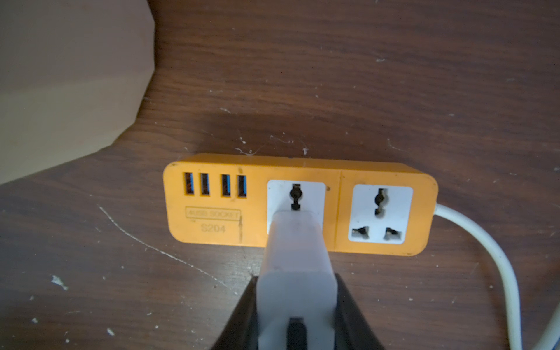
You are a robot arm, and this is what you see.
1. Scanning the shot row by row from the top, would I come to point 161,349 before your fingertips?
no
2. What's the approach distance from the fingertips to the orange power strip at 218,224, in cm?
~3.2 cm
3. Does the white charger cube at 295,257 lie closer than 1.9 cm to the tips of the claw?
no
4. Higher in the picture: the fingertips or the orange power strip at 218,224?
the orange power strip at 218,224
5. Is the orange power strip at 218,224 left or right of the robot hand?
left
